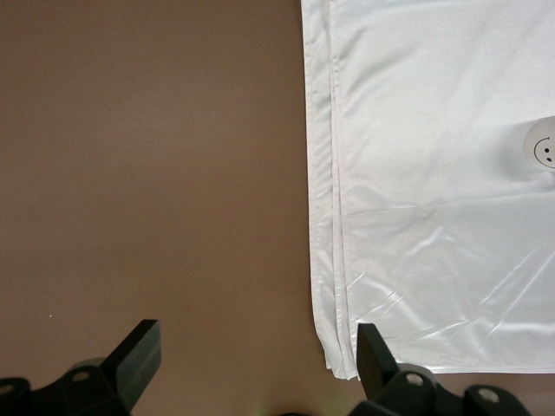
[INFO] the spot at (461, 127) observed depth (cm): 55
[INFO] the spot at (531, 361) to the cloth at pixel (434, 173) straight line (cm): 41
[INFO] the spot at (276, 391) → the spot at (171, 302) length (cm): 28
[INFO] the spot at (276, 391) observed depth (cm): 67
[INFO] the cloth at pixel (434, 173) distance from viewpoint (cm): 57
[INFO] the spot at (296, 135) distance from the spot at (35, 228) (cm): 51
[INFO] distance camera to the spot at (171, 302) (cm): 63
